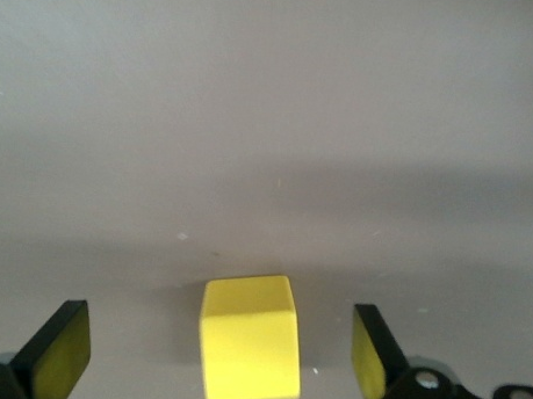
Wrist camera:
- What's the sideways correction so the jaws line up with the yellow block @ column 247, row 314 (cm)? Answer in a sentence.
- The TCP must translate sideways to align with the yellow block @ column 247, row 314, by 0.8 centimetres right.
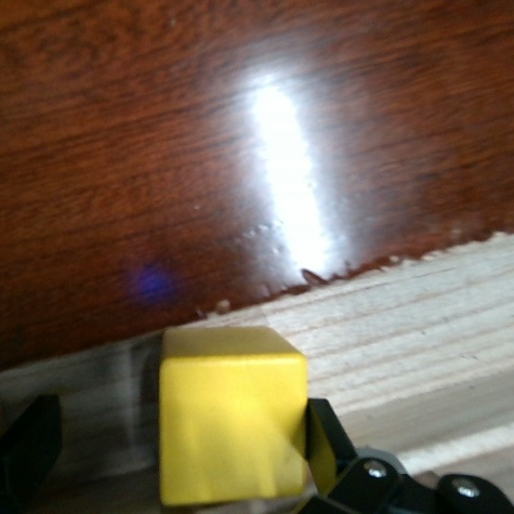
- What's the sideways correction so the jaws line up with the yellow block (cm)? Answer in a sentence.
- The TCP must translate sideways to align with the yellow block, by 1.6 centimetres right.
